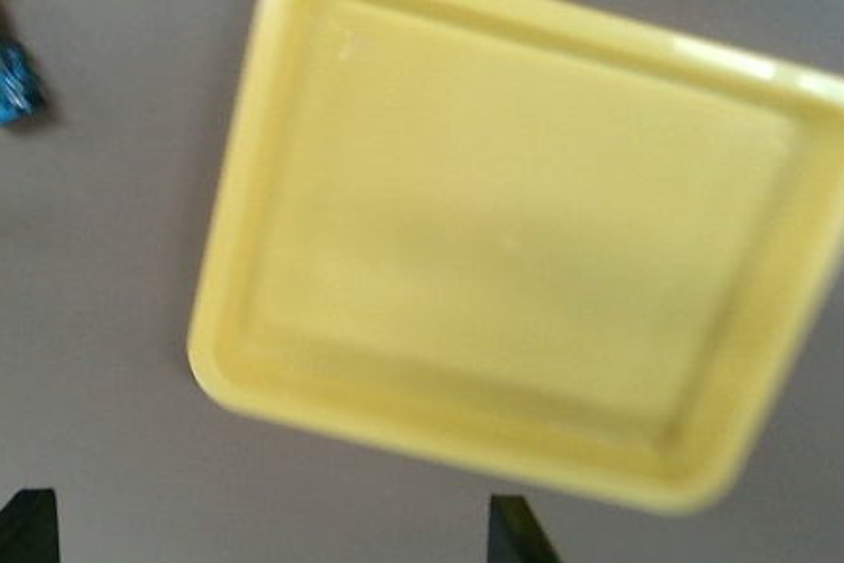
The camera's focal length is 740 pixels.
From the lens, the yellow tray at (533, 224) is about 42.3 centimetres away.
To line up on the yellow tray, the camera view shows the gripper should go up.
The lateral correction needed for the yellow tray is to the right.
